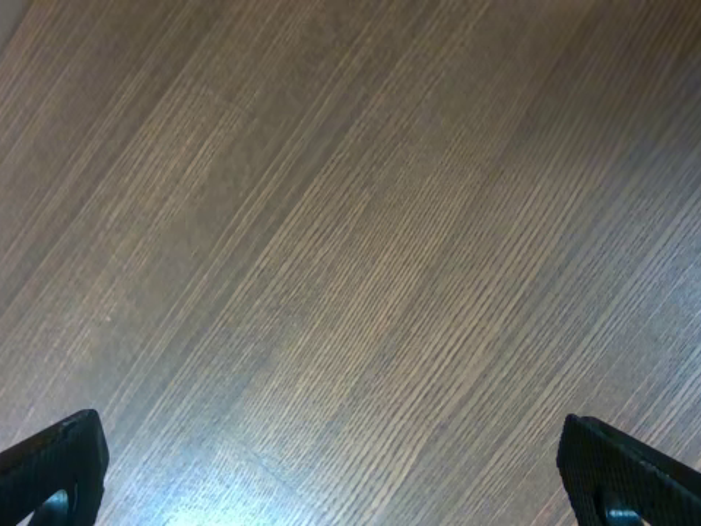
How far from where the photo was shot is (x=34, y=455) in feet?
0.236

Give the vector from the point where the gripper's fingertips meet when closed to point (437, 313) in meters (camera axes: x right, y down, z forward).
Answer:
(0.050, -0.006, 0.170)

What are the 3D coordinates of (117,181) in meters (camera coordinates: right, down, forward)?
(-0.154, -0.054, 0.309)

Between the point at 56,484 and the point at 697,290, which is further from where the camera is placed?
the point at 697,290

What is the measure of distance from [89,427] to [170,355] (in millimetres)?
216

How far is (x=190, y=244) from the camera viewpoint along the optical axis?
0.296m

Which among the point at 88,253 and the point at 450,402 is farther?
the point at 88,253

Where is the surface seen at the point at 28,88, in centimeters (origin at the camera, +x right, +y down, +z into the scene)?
(-22.8, -12.4, 32.9)

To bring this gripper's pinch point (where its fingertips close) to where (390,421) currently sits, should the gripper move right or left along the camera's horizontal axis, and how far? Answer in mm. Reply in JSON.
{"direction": "right", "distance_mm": 24}

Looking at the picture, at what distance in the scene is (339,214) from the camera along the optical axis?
28.0cm

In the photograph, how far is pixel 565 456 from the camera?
0.309 ft

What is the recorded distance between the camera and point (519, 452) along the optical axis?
0.251 meters

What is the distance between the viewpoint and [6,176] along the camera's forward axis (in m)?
0.326

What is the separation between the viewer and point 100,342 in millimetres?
302

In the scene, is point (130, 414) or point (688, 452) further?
point (130, 414)

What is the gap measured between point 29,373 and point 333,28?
29.8cm

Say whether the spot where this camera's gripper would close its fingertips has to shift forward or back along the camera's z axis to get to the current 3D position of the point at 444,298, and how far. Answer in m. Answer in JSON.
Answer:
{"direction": "forward", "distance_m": 0.170}

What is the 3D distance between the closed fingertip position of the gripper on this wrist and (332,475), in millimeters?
193

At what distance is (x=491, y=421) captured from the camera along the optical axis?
0.836 feet

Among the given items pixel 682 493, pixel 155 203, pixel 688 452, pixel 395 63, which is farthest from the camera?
pixel 155 203

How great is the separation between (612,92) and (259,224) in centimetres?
21.3

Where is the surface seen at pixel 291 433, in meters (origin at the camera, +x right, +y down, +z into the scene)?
(-0.034, 0.098, 0.274)

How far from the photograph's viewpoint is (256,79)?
0.298 meters

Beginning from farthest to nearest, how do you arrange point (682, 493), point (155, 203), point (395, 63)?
point (155, 203) > point (395, 63) > point (682, 493)

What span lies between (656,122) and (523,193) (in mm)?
78

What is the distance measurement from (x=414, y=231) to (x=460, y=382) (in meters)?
0.087

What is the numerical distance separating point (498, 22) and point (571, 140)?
0.267 ft
